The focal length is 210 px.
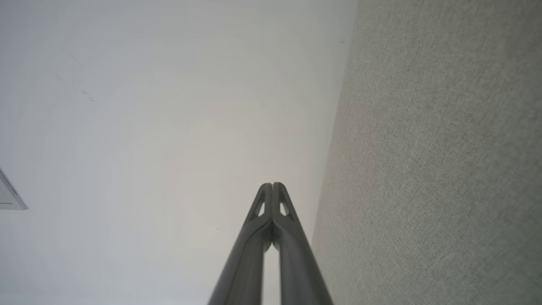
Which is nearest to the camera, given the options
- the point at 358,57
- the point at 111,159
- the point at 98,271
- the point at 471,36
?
the point at 471,36

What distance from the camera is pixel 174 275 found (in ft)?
2.41

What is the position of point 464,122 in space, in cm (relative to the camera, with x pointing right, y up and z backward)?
(12.2, 1.8, -12.9)

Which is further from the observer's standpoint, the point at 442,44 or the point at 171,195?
the point at 171,195

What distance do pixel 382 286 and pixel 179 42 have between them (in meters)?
0.56

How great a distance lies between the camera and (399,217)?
0.19 meters

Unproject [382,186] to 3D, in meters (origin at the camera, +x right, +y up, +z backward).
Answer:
(0.115, -0.036, -0.217)

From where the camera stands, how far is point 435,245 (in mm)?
151

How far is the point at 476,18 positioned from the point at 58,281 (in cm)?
114.9

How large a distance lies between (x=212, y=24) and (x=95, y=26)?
0.811 feet

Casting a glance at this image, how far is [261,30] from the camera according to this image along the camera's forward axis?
18.50 inches

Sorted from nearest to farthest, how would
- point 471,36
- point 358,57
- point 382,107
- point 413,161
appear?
point 471,36, point 413,161, point 382,107, point 358,57

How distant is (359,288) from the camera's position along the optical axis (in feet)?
0.88

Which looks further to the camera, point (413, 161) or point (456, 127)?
point (413, 161)

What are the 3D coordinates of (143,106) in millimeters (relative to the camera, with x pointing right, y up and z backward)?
(-315, 111, -512)

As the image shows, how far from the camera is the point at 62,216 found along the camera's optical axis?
0.59 m

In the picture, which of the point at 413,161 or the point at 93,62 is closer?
the point at 413,161

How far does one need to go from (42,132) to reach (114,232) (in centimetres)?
34.1

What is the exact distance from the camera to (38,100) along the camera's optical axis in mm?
468

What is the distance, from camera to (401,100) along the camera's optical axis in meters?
0.19

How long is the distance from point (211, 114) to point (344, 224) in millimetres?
389

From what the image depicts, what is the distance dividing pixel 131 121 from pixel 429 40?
0.60 m

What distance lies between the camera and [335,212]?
36.1 centimetres
